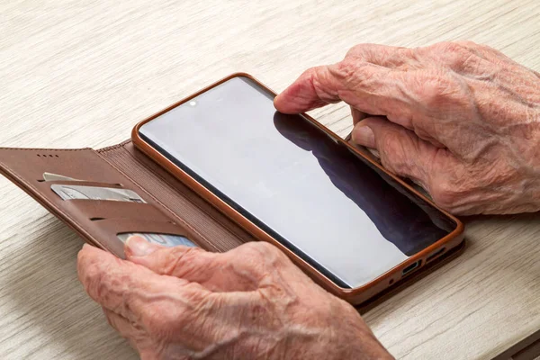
Query: What's the camera's distance to the smartphone near column 297, row 187?
Result: ~0.654m
Query: Measure the width of the smartphone near column 297, row 187 from the image.
Result: ~0.063m
Query: Can you estimate how long the smartphone near column 297, row 187 is?
Result: ~0.153m
